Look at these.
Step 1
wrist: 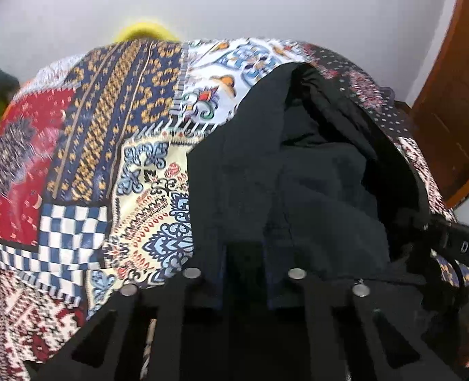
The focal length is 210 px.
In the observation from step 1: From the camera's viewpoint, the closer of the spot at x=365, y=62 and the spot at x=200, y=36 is the spot at x=200, y=36.
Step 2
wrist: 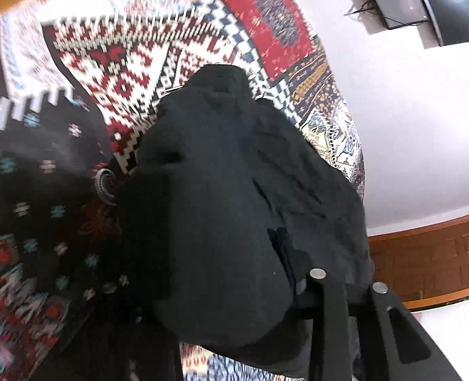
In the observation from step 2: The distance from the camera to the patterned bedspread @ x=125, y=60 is 4.9 inches.
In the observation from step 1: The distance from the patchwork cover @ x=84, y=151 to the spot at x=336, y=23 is 50.9 inches.
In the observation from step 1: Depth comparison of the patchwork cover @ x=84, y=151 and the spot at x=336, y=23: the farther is the spot at x=336, y=23.
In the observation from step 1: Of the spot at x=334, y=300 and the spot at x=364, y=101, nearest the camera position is the spot at x=334, y=300.
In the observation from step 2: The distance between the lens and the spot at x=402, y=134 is 41.8 inches.
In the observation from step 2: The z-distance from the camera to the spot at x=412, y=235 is 59.1 inches.
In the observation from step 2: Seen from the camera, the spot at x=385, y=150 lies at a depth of 48.1 inches.
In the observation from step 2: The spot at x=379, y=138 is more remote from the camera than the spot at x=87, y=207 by 43.1 inches.
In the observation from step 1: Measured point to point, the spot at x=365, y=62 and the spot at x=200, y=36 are 42.7 inches apart.
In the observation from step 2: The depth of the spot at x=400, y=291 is 50.3 inches.
